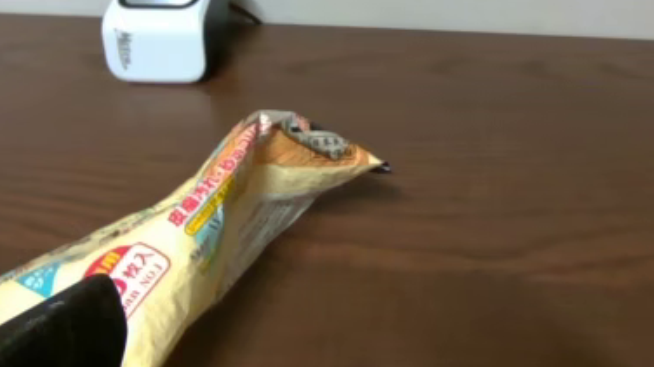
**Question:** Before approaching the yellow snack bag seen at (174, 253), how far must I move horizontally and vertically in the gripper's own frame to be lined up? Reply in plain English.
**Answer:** Go 9.4cm to the left and 7.9cm down.

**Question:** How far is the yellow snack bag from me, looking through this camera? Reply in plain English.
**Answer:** Depth: 23.4cm.

